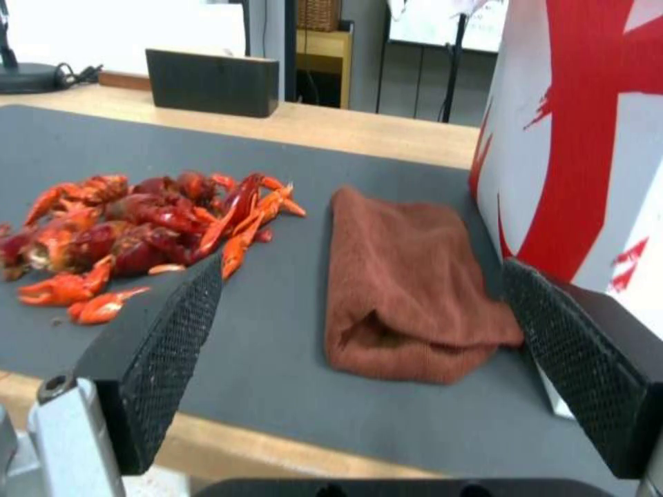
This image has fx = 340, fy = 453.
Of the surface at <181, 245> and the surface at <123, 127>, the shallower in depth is the surface at <181, 245>.
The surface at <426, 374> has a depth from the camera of 0.20 m.
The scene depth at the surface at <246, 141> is 0.54 m.
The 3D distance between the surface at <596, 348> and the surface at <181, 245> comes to 0.27 m.
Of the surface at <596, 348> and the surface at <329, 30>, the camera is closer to the surface at <596, 348>.
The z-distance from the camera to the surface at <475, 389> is 0.20 m.
